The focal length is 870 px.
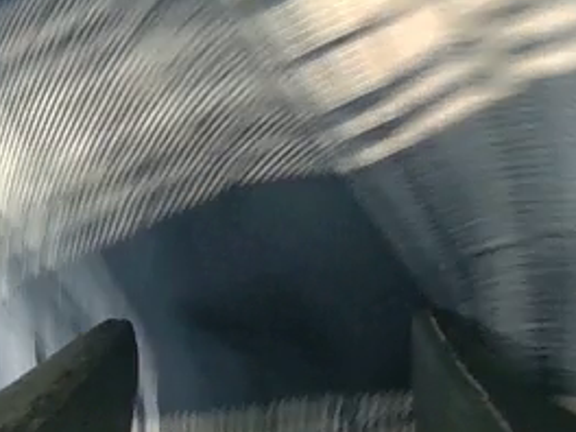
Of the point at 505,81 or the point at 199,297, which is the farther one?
the point at 199,297

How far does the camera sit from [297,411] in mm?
154

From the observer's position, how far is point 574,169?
119mm

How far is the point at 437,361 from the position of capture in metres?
0.126

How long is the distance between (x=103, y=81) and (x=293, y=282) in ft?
0.181

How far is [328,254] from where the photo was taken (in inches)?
5.54

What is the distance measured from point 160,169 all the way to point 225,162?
19mm

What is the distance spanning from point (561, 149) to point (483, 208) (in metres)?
0.014

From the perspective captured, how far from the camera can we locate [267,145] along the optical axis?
0.139m

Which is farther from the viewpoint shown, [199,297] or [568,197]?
[199,297]

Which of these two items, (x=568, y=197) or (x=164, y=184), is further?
(x=164, y=184)

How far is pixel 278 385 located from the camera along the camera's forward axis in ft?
0.505

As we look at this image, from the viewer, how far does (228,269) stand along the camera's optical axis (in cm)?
15.0

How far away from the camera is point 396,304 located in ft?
0.453

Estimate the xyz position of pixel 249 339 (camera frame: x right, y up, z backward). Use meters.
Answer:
(-0.007, -0.022, -0.154)

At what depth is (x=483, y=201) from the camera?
0.411 feet

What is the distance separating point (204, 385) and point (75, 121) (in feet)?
0.190

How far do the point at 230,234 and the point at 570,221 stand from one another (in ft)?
0.186

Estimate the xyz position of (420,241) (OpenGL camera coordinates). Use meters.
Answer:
(0.020, -0.004, -0.132)

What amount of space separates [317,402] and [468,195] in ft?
0.160

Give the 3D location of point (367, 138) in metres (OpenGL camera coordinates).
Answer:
(0.012, 0.012, -0.133)
